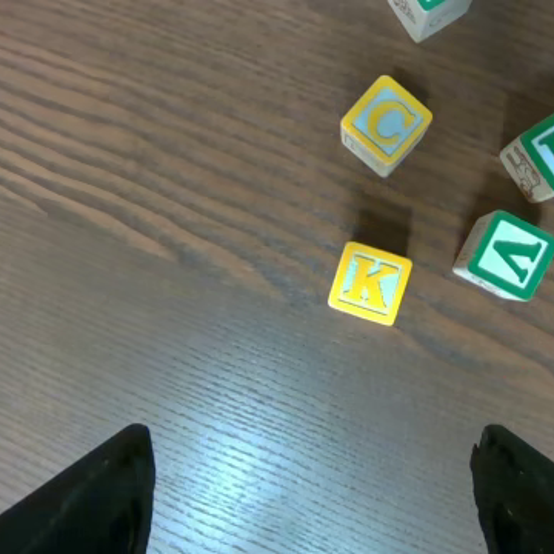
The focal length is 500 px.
**Question:** is the yellow cube @ (373, 270) less than 1 cm across
**Answer:** No

**Question:** Does the yellow cube @ (373, 270) have to move left or right to be centred horizontally in the picture?
**Answer:** left

